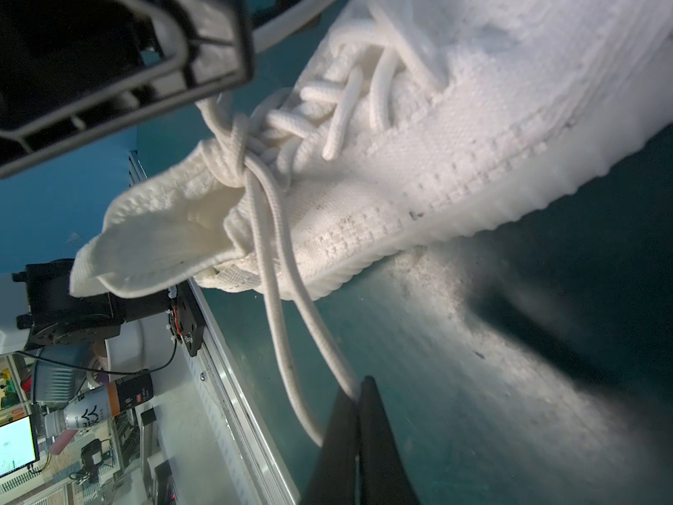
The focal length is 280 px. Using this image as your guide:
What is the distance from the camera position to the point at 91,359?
681 millimetres

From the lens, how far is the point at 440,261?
120mm

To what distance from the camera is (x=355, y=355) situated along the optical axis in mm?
171

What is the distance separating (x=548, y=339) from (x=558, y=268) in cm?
2.4

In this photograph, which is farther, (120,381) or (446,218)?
(120,381)

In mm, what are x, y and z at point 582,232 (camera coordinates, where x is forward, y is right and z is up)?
(84, 77, 6)

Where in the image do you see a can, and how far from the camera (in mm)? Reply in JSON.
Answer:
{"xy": [106, 402], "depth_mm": 633}

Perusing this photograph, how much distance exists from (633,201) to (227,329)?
12.94 inches

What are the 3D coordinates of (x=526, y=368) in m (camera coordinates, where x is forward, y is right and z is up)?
(0.103, 0.070, -0.040)

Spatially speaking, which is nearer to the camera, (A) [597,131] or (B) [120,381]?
(A) [597,131]

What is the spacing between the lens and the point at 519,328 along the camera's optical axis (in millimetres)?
102

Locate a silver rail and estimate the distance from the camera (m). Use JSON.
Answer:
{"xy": [234, 406], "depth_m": 0.333}

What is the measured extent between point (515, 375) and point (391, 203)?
0.079 m

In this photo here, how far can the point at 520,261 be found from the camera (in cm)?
9.8

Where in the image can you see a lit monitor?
[15, 446]

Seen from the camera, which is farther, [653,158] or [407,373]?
[407,373]

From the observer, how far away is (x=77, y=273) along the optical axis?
0.105 m

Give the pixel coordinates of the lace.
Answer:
[278,306]

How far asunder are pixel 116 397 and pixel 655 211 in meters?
0.844

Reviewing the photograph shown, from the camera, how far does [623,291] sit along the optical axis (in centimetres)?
7.9

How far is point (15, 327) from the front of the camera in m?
0.294
